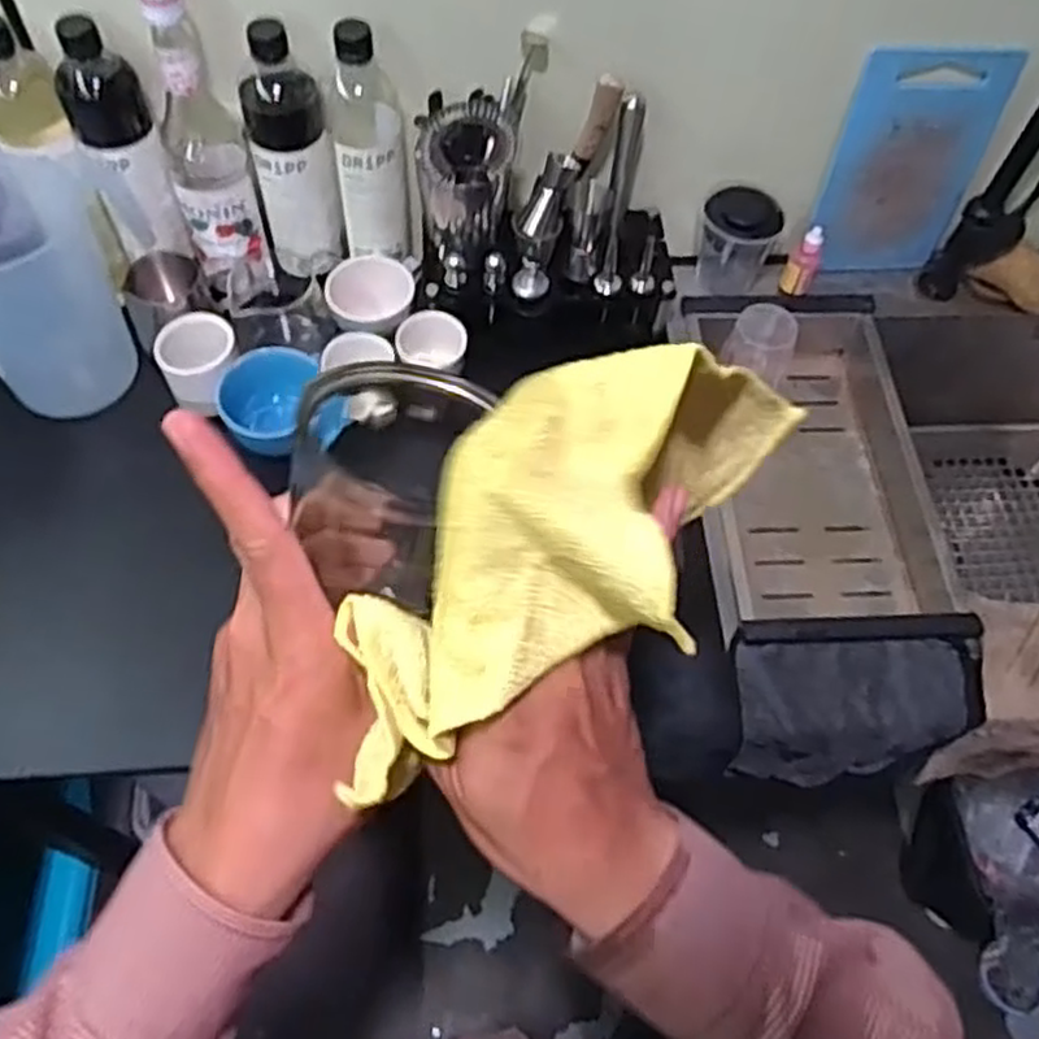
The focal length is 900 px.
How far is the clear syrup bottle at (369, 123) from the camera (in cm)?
79.9
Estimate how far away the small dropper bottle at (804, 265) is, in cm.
90.9
